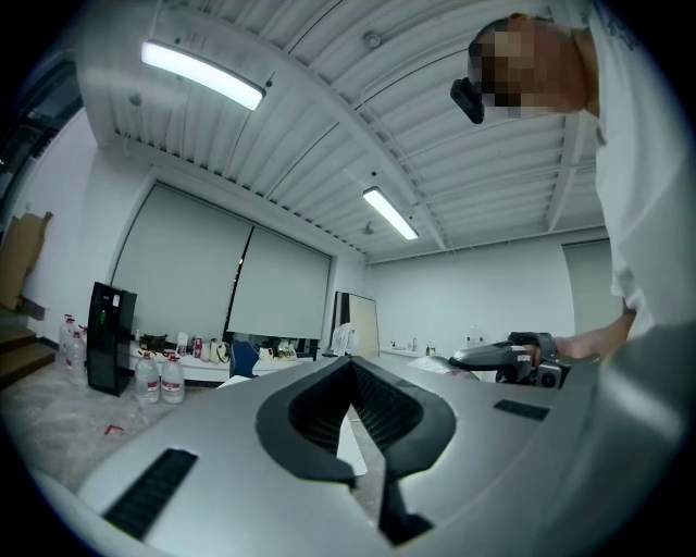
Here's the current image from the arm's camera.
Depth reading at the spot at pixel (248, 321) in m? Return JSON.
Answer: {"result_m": 2.41}
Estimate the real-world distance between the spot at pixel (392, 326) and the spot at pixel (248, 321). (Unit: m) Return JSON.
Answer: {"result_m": 2.90}
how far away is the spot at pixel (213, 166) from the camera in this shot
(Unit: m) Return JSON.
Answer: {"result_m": 1.76}
